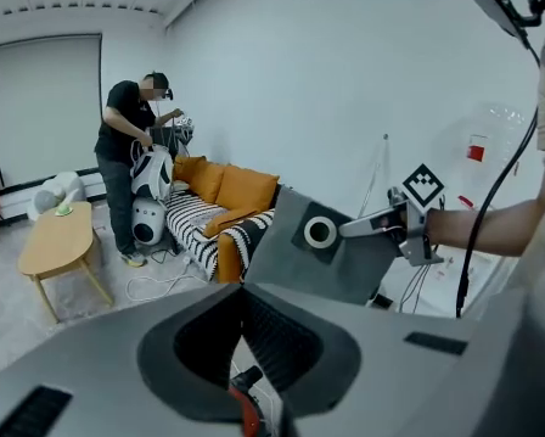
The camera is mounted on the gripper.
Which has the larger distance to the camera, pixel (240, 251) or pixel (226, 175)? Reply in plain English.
Of pixel (240, 251) and pixel (226, 175), the camera is farther from pixel (226, 175).
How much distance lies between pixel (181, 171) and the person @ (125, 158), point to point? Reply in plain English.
The actual distance between pixel (181, 171) and the person @ (125, 158) is close to 815 millimetres.
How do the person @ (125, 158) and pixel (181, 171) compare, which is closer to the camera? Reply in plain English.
The nearer to the camera, of the person @ (125, 158) and pixel (181, 171), is the person @ (125, 158).
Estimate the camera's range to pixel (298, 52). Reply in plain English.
Along the camera's viewing axis, pixel (298, 52) is 996 millimetres out.
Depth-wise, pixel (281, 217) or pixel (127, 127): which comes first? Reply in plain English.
Of pixel (281, 217) and pixel (127, 127), the lower depth value goes to pixel (281, 217).
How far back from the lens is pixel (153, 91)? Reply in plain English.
The range from the camera to pixel (153, 91) is 1031 millimetres.
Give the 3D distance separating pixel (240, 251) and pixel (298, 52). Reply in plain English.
The segment joining pixel (240, 251) and pixel (298, 52) has a length of 1356 millimetres.
